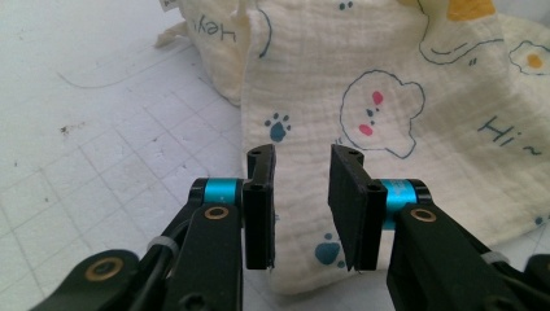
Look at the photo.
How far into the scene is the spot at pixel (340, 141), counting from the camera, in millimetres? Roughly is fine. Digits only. 147
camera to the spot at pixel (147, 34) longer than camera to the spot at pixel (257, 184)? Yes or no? yes
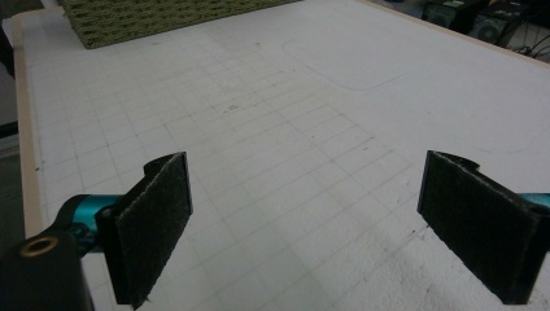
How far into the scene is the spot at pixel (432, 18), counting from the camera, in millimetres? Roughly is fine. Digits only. 1389
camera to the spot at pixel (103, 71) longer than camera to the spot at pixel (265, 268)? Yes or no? yes
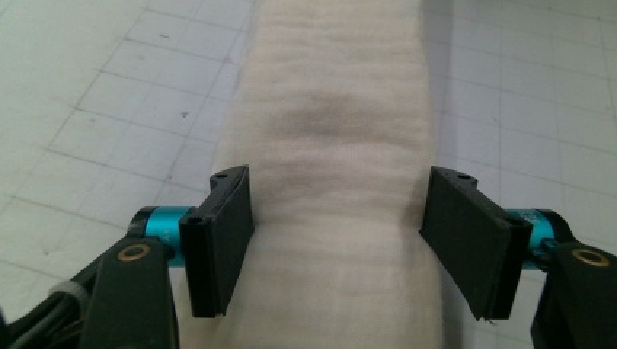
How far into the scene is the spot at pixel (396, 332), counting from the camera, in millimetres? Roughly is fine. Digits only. 74
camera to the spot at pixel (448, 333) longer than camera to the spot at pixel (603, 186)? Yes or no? no
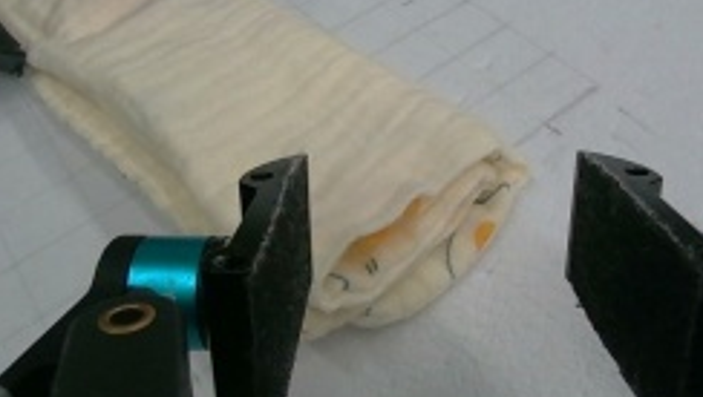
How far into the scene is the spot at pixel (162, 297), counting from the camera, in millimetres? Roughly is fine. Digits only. 71
